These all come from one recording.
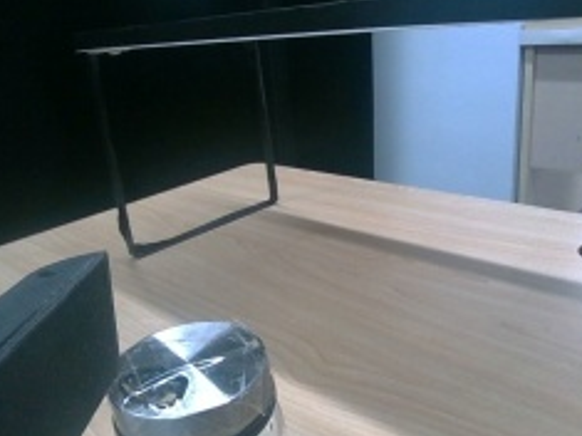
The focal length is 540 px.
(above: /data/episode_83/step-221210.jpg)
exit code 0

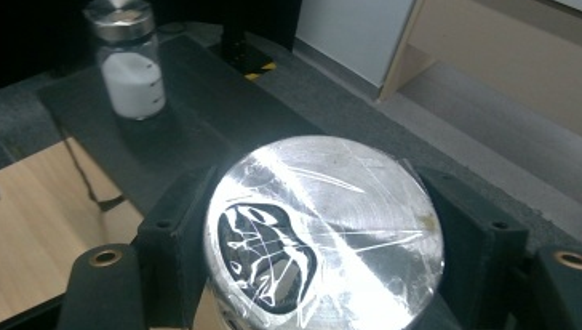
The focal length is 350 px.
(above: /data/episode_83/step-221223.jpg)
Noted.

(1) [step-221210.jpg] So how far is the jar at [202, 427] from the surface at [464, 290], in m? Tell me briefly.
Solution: approx 0.37 meters
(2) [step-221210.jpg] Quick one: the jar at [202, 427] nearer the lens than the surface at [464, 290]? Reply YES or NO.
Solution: YES
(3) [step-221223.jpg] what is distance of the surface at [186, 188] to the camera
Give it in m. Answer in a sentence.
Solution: I'd estimate 0.09 meters.
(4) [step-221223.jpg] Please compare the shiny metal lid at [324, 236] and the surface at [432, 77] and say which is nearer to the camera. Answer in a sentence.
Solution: It's the shiny metal lid at [324, 236].
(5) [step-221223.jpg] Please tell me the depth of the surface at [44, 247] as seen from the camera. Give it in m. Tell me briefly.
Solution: Around 0.56 meters.
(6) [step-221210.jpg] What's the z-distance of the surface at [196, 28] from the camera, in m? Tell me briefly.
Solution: Close to 0.48 meters.
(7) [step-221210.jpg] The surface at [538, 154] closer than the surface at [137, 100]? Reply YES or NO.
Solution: NO
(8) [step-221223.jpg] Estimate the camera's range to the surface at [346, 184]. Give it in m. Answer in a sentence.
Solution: It's 0.09 meters away.
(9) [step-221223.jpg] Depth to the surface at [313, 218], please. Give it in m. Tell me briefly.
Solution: About 0.08 meters.
